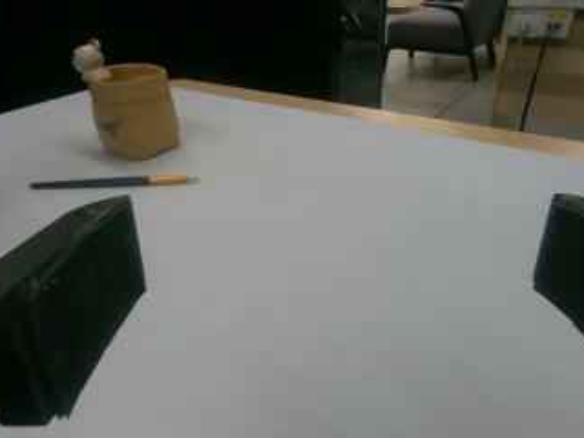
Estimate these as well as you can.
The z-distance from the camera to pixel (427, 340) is 19.3cm.
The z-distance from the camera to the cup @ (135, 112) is 37.5cm.
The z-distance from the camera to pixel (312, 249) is 26.3cm.
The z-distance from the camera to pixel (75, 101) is 59.7cm.
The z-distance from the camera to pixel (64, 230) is 7.5cm.
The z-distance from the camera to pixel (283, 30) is 139.7cm.
